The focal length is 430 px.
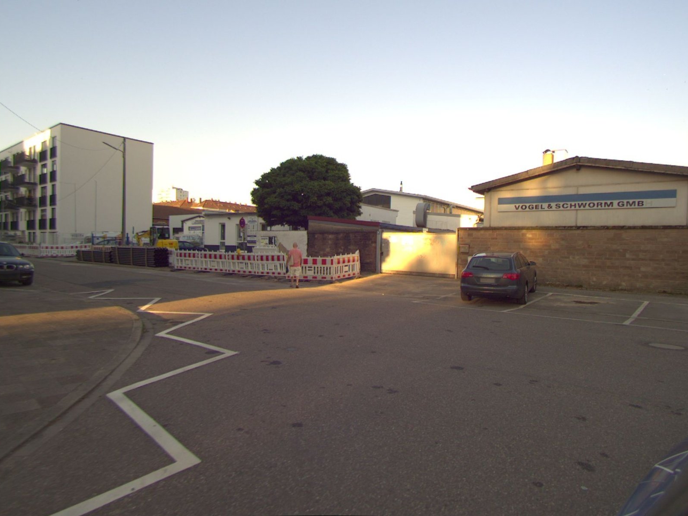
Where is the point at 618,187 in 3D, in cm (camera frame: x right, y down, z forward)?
(1000, -248, 1604)

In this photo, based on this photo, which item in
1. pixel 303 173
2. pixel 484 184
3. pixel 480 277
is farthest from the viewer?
pixel 303 173

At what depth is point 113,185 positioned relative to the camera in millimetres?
55651

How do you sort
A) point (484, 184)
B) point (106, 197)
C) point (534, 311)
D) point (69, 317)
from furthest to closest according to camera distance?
point (106, 197), point (484, 184), point (534, 311), point (69, 317)

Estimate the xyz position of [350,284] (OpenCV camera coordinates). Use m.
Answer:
(0.25, 1.01, 17.06)

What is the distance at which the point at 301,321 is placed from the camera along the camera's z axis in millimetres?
8289

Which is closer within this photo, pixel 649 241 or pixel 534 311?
pixel 534 311

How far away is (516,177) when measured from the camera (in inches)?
702

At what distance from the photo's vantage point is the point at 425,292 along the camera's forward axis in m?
14.6

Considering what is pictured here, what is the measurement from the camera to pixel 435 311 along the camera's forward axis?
10.0m

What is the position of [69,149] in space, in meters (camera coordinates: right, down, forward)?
(-33.90, -12.90, 51.19)

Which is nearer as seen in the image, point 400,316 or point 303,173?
point 400,316

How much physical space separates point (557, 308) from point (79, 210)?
56.9 m

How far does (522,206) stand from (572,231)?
8.26 feet

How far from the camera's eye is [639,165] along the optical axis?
1529 centimetres

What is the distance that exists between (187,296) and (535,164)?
13939 millimetres

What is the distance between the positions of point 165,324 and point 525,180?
1527cm

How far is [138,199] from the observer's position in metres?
58.5

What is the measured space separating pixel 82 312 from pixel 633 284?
17.0 metres

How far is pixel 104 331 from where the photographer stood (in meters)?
6.84

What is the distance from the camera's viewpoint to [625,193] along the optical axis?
624 inches

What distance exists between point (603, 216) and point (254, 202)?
19.9m

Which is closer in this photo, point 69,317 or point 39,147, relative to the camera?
point 69,317
